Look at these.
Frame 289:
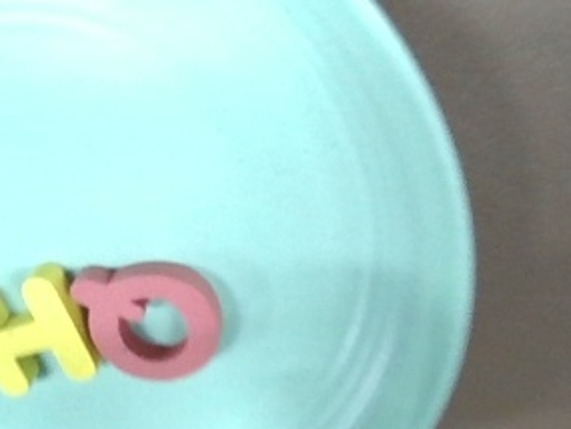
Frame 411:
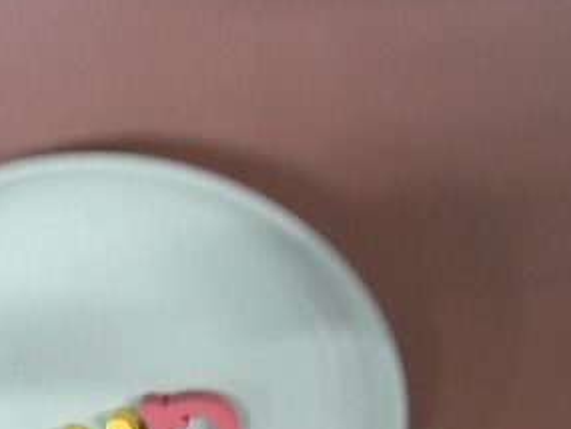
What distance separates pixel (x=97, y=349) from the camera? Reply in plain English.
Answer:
10.8 in from the camera.
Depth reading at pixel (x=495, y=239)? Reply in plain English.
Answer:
Somewhere near 10.9 in.
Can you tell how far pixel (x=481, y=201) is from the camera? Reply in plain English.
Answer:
It's roughly 10.7 in from the lens.
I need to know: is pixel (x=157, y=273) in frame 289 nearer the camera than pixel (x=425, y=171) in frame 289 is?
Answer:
No.
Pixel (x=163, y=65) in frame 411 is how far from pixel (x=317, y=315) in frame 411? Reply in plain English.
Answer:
Close to 3.9 in.
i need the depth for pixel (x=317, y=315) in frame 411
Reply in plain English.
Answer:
Maybe 10.6 in.
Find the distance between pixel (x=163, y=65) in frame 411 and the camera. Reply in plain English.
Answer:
Somewhere near 9.7 in.
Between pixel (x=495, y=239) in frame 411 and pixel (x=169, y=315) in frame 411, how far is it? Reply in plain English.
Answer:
Approximately 4.6 in.
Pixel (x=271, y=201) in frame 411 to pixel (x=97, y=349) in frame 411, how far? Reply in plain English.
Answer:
Around 3.2 in, point to point.
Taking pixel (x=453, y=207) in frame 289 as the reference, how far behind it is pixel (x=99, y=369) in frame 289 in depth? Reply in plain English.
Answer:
By about 2.0 in.
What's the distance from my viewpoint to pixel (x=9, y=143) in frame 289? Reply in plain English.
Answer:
Pixel (x=9, y=143) in frame 289 sits about 7.1 in away.
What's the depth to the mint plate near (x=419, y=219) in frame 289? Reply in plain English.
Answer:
Around 6.6 in.
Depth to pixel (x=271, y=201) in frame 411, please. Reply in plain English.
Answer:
The depth is 10.4 in.
